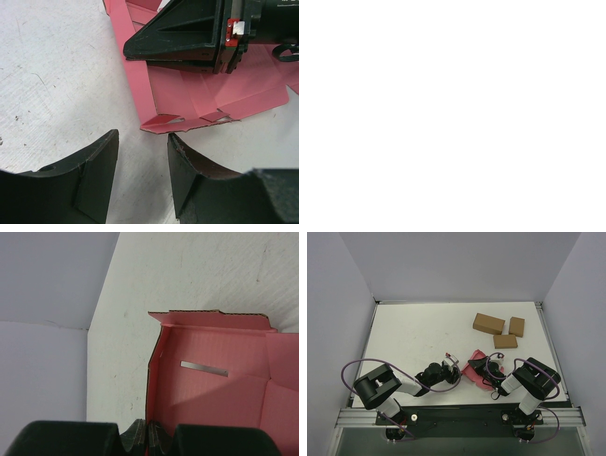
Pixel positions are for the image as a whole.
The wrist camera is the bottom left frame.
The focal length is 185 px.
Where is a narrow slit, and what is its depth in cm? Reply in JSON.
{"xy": [204, 368], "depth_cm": 13.4}
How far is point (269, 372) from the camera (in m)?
0.097
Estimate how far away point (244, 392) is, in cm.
10.6
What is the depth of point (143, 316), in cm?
26.4
